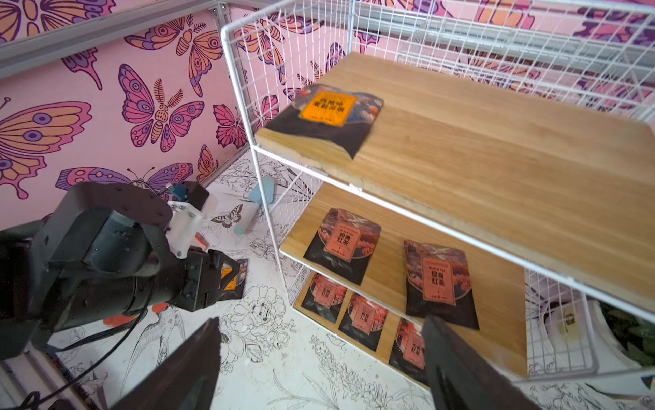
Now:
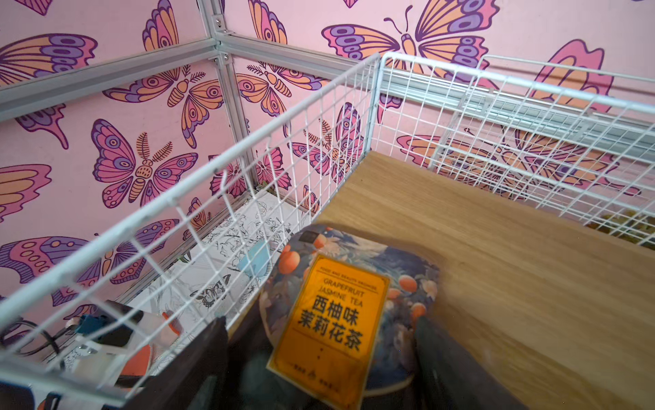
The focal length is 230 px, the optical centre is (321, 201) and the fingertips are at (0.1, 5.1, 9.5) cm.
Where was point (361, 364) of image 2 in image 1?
[344, 115]
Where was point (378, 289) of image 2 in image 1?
[352, 97]
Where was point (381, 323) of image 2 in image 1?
[354, 106]
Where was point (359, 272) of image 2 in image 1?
[342, 94]
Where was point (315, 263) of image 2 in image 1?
[319, 91]
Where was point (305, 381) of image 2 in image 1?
[317, 119]
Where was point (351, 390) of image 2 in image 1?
[339, 121]
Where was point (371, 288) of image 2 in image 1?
[349, 98]
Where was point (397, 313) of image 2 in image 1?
[361, 106]
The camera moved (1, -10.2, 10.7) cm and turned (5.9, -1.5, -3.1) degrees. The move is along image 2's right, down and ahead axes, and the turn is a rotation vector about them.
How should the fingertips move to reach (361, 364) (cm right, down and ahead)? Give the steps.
Match in image 1: (344, 115)
Lens distortion: small, but non-square pixels can throw off triangulation
Depth ≈ 8.5 cm
Right of the camera ≈ 1.5 cm
Down from the camera ≈ 5.6 cm
From the fingertips = (right, down, depth) - fingertips = (1.5, 5.6, 8.5) - (0.1, 5.1, 9.5) = (1.4, 0.5, -1.0) cm
Between the fingers? yes
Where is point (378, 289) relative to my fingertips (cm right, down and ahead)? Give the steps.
Match in image 1: (352, 97)
Lens distortion: small, but non-square pixels can throw off triangulation
Depth ≈ 10.5 cm
Right of the camera ≈ 2.6 cm
Down from the camera ≈ 3.8 cm
From the fingertips = (right, down, depth) - fingertips = (2.6, 3.8, 10.5) - (0.1, 5.1, 9.5) = (2.5, -1.3, 1.0) cm
Between the fingers? maybe
